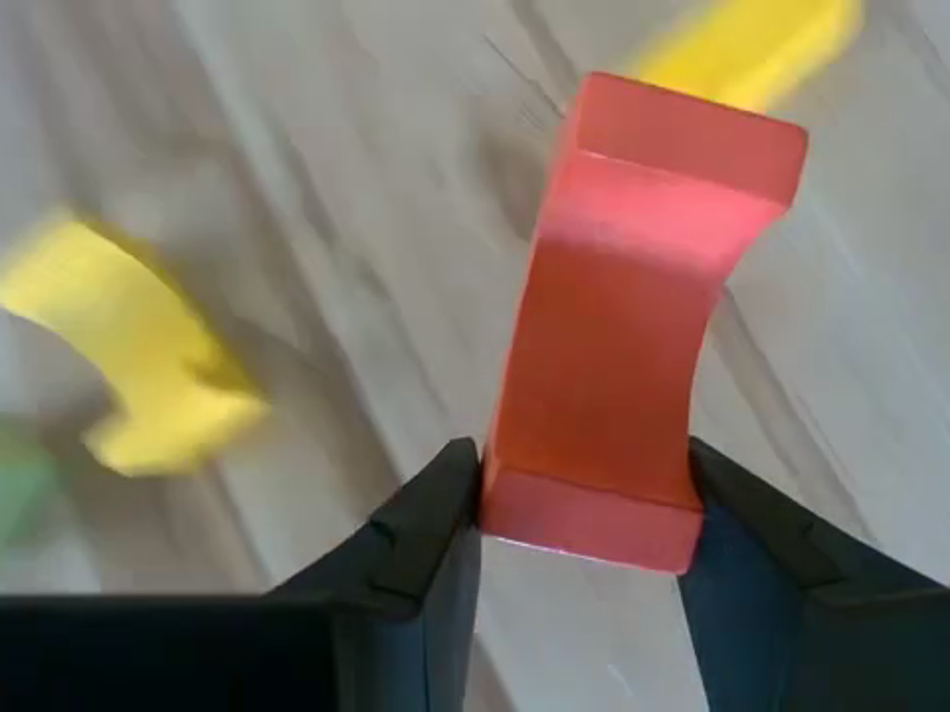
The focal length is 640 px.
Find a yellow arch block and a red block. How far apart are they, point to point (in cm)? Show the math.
Yellow arch block: pixel (84, 283), depth: about 16.4 cm
Red block: pixel (677, 169), depth: about 8.2 cm
Gap across the image: about 13.2 cm
Depth gap = 16.4 - 8.2 = 8.2 cm
Distance = sqrt(gap across the image^2 + depth gap^2) = sqrt(13.2^2 + 8.2^2) = 15.5 cm
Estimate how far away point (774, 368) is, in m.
0.166
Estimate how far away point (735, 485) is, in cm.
8.7
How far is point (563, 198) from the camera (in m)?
0.090
